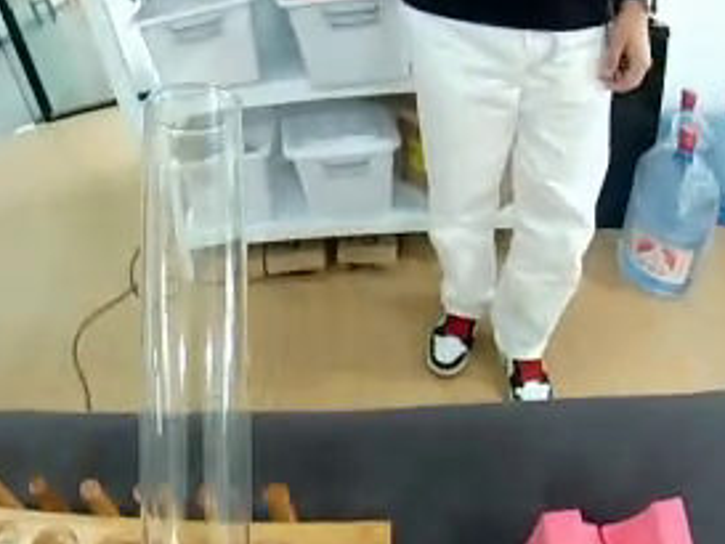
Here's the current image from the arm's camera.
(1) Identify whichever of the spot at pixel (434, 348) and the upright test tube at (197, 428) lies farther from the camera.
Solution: the spot at pixel (434, 348)
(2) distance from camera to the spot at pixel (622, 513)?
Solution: 11.0 in
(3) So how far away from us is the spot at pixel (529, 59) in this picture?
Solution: 33.1 in
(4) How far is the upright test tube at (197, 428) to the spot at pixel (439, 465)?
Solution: 9.4 in
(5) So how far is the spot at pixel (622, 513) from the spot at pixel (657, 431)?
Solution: 2.7 in
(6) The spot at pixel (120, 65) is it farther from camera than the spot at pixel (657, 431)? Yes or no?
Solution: yes
